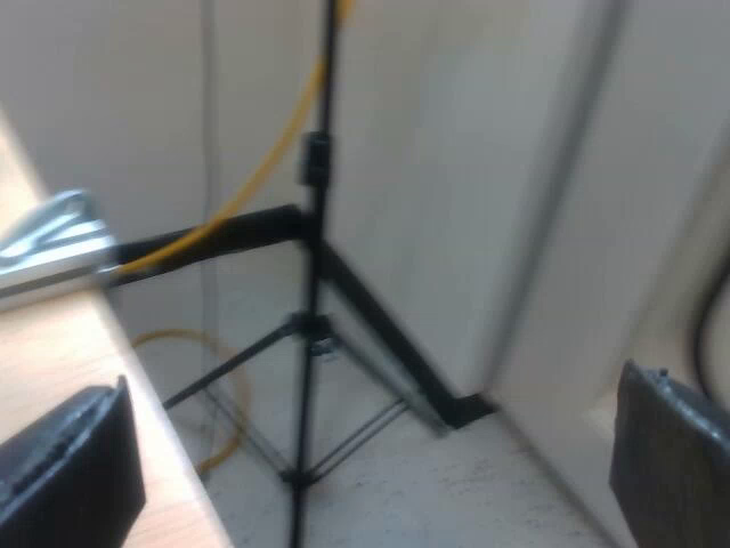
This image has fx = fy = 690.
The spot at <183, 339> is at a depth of 137.3 centimetres.
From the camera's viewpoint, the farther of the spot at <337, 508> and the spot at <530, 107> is the spot at <337, 508>.
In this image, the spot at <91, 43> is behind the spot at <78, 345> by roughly 70.2 centimetres.
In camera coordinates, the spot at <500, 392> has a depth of 116.8 centimetres.
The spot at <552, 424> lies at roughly 108.4 centimetres from the camera.
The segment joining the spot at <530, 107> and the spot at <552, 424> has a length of 49.3 centimetres.
